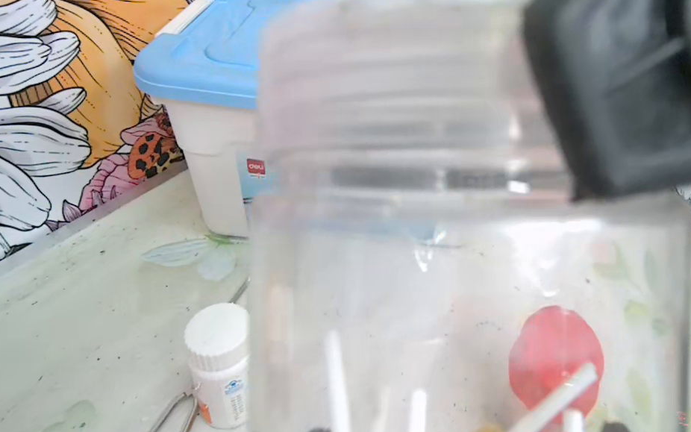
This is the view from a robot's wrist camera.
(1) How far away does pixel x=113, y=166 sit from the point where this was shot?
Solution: Around 0.643 m.
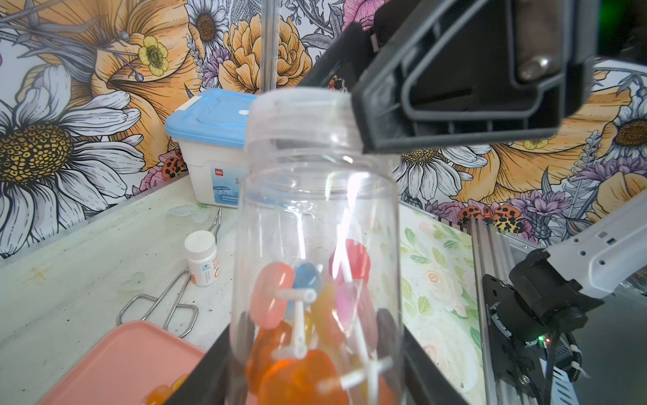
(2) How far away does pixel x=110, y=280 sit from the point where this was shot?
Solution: Around 0.361 m.
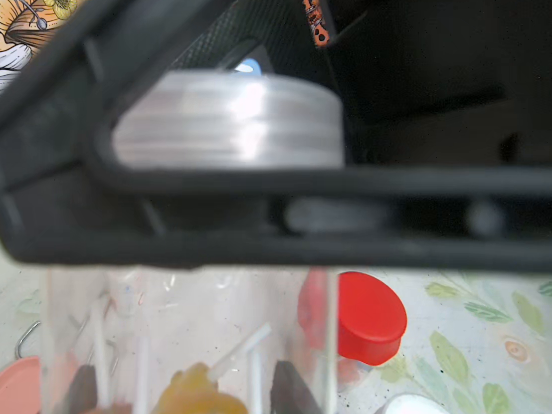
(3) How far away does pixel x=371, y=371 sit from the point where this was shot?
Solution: Around 0.400 m.
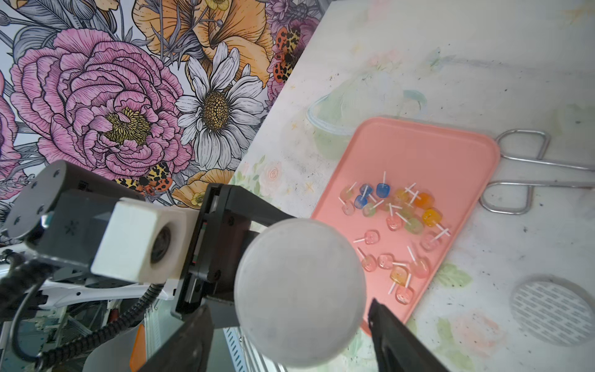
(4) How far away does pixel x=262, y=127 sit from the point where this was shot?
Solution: Around 0.678 m.
